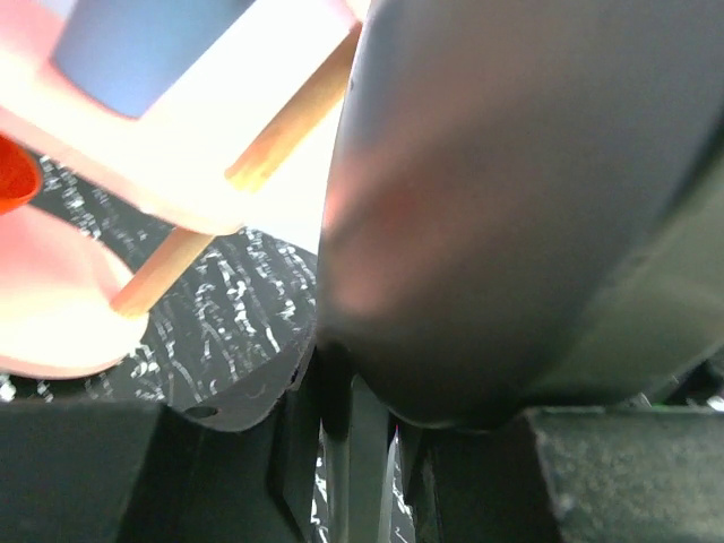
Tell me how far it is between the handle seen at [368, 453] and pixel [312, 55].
674 millimetres

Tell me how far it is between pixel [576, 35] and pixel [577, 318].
31 millimetres

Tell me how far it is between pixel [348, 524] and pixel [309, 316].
688 millimetres

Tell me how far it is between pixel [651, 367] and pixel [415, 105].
51 millimetres

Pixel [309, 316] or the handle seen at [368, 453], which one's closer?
The handle seen at [368, 453]

